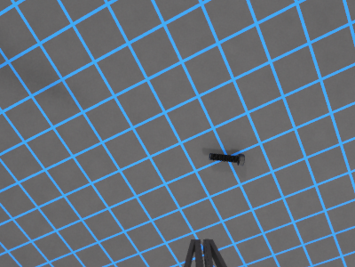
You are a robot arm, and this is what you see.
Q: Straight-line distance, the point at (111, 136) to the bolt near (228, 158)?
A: 6.3 cm.
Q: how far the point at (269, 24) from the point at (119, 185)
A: 11.3 cm.
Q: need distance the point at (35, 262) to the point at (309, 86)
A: 19.2 cm.
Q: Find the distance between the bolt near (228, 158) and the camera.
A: 18.6 cm.
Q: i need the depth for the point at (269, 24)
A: 16.6 cm.
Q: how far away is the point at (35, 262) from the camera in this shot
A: 21.9 cm.
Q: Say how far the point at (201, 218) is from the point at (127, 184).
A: 4.9 cm.
